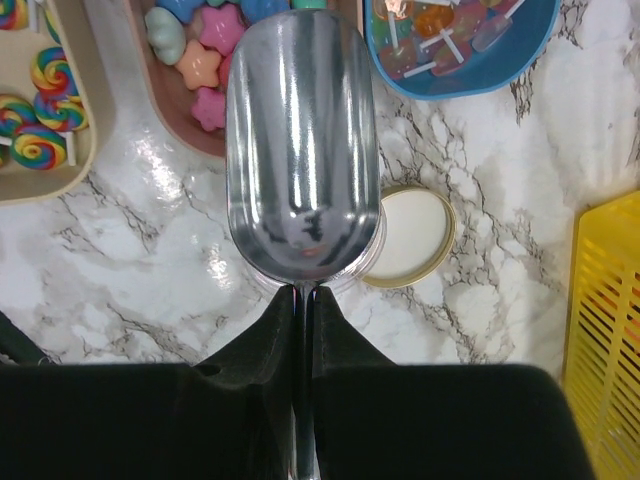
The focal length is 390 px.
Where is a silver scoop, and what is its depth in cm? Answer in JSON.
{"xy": [303, 177], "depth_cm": 13.7}
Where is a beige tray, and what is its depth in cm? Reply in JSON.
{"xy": [23, 184], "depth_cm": 20.0}
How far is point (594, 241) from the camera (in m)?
0.314
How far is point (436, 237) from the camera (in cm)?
30.9
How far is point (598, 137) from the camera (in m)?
0.296
